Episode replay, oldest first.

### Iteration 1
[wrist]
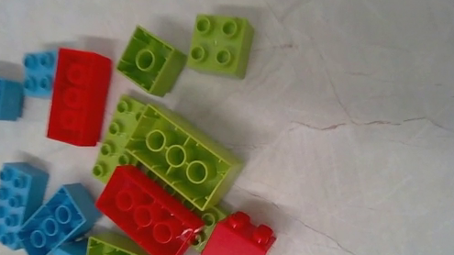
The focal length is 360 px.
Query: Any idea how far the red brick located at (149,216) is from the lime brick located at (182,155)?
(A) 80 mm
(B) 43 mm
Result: B
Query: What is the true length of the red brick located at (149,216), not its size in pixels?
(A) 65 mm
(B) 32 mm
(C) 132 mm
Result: A
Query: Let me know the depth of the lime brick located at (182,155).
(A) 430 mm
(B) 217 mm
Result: B

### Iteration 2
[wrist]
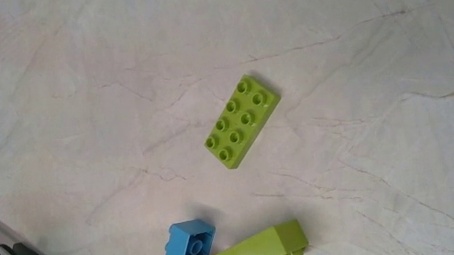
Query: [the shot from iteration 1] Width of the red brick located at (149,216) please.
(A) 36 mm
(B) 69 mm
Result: A
